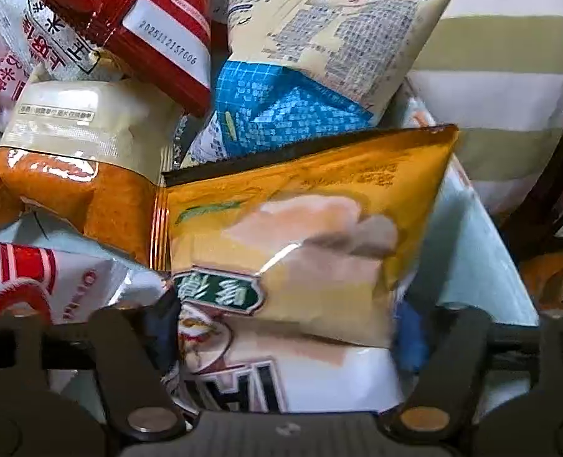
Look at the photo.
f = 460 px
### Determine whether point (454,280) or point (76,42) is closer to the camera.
point (454,280)

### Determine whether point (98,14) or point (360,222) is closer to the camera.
point (360,222)

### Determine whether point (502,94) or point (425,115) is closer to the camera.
point (425,115)

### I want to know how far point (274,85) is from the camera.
15.3 cm

